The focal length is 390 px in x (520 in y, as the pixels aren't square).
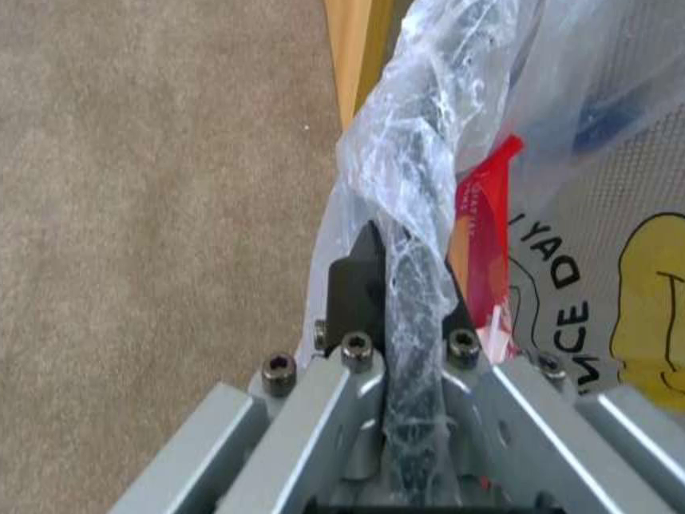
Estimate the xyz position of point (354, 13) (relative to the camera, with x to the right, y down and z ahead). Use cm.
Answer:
(1.6, -25.3, 53.5)

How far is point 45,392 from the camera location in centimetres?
42.4

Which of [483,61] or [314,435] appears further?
[483,61]

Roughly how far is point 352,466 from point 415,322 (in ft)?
0.105

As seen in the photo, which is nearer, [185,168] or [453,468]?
[453,468]

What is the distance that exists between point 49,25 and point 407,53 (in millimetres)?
726

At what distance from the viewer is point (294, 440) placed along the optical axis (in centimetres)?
7.4

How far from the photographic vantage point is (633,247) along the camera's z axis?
0.214 metres

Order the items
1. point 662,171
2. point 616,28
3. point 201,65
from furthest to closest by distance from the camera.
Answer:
point 201,65 > point 662,171 > point 616,28

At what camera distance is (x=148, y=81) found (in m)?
0.605

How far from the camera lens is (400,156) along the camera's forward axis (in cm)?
11.6

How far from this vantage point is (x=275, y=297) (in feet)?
1.675

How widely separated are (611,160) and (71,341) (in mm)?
528

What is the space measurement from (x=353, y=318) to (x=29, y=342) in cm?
49.0

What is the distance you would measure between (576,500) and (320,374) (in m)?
0.052

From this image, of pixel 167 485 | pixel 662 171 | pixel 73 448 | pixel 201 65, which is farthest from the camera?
pixel 201 65

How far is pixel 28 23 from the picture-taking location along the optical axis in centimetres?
61.2

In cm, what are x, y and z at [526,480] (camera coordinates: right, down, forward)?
(3.8, 3.5, 7.9)

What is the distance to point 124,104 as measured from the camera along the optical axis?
22.89 inches

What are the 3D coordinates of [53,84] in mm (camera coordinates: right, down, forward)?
(-429, -192, 574)

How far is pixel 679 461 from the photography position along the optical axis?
0.068m

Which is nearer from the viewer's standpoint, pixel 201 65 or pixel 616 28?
pixel 616 28

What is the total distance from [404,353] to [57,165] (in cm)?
59.6
